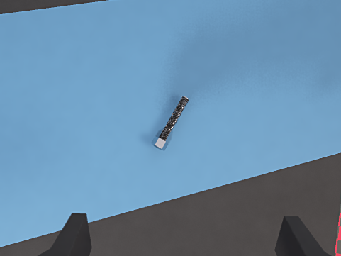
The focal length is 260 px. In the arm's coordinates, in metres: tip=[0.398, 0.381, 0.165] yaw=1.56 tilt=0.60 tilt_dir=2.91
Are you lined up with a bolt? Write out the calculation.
Bolt: pixel (169, 125)
Where the gripper would land if it went straight down: (157, 202)
Gap right in the picture ≈ 0.008 m
Gap up in the picture ≈ 0.072 m
Picture right, in the arm's axes = (cos(yaw), sin(yaw)) = (cos(1.56), sin(1.56)) = (0.011, 1.000)
Picture up, in the arm's axes = (-sin(yaw), cos(yaw)) = (-1.000, 0.011)
Move = gap right × picture right + gap up × picture up = 0.008 × (0.011, 1.000) + 0.072 × (-1.000, 0.011) = (-0.072, 0.009) m
Target = tip + move = (0.398, 0.381) + (-0.072, 0.009) = (0.326, 0.390) m
Distance to move = √((-0.072)² + 0.009²) = 0.073 m
Lined up (within 0.02 m)? 0.073 ≥ 0.02, so no
